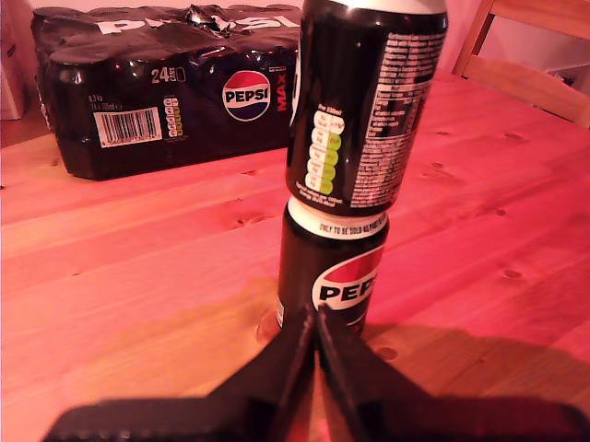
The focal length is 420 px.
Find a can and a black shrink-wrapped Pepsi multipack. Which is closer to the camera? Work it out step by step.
Can: pixel (370, 52), depth: about 16.4 cm
Black shrink-wrapped Pepsi multipack: pixel (148, 87), depth: about 41.8 cm
Depths: 16.4 < 41.8
Closer: can
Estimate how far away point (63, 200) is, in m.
0.41
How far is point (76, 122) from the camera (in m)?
0.40
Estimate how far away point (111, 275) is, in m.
0.34
